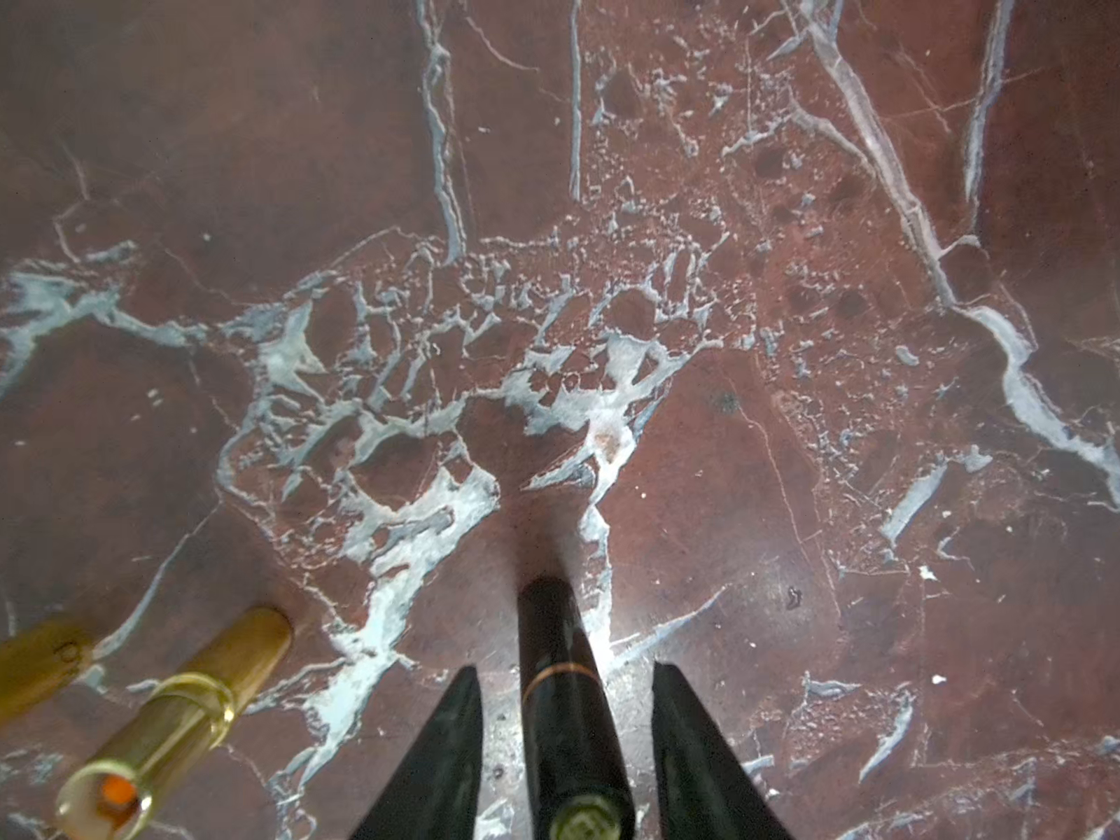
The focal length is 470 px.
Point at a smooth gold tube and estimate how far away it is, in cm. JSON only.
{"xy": [117, 789], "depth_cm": 9.4}
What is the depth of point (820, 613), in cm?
17.1
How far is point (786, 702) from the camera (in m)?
0.172
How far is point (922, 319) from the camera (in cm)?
16.6
